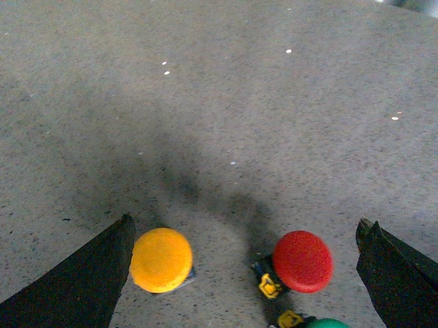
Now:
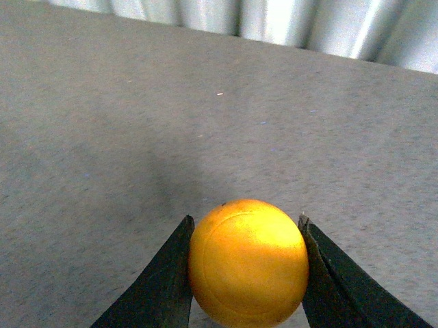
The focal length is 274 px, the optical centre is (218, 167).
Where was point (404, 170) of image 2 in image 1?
[421, 103]
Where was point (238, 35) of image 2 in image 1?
out of view
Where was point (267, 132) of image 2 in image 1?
[294, 59]
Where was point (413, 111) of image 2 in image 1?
[434, 54]
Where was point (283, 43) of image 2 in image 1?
out of view
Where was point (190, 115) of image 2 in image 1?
[218, 36]
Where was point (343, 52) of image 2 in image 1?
out of view
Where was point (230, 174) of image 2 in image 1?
[258, 91]
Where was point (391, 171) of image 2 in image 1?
[409, 104]
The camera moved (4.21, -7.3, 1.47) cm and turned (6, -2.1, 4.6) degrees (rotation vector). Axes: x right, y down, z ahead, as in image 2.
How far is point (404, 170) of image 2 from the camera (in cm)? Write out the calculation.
In image 1: (421, 103)
Lens distortion: small
Corrected for the turn = (421, 103) rotated by (-6, 2.1, -4.6) degrees = (427, 115)
Parallax in y = 115 - 170 = -55 px
Pixels from centre = 115 - 167 = -52 px
Depth = (focal length * move down - pixels from centre * move ahead) / parallax = (274 * (-7.3) - (-52) * 1.47) / (-55) = (-2000.2 - (-76.44)) / (-55) = -1923.76 / (-55) = 35.0 cm
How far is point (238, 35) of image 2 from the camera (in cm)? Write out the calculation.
In image 1: out of view, so can't triangulate
Depth ~ 54.2 cm
